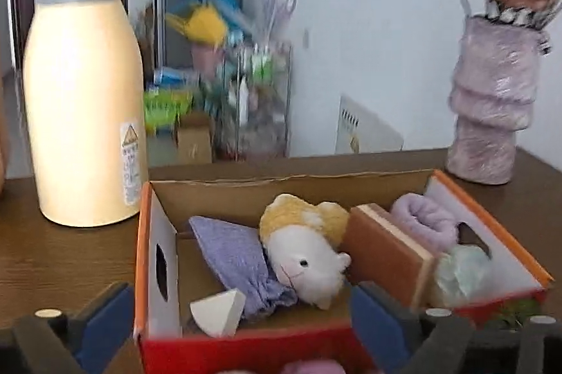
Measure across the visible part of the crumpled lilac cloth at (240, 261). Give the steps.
Actual size ≈ 5.1 cm
Endpoints: (215, 278), (262, 249)
Apparent size = √((262 − 215)² + (278 − 249)²) = 55 px
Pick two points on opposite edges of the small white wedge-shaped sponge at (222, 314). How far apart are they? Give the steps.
Actual size ≈ 4.1 cm
Endpoints: (196, 324), (244, 307)
Apparent size = √((244 − 196)² + (324 − 307)²) = 51 px
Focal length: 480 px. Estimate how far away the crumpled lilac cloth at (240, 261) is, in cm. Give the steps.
Depth = focal length × actual size / apparent size = 480 × 5.1 / 55 = 44.5 cm
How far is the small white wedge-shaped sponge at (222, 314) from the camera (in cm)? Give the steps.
Depth = focal length × actual size / apparent size = 480 × 4.1 / 51 = 38.6 cm
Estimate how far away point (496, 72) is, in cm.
58.8
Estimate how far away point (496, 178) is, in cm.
65.4
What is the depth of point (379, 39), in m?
1.402
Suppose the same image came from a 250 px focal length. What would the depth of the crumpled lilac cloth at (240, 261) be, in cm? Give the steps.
Depth = focal length × actual size / apparent size = 250 × 5.1 / 55 = 23.2 cm
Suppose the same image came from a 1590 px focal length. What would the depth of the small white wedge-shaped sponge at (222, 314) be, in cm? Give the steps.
Depth = focal length × actual size / apparent size = 1590 × 4.1 / 51 = 127.8 cm
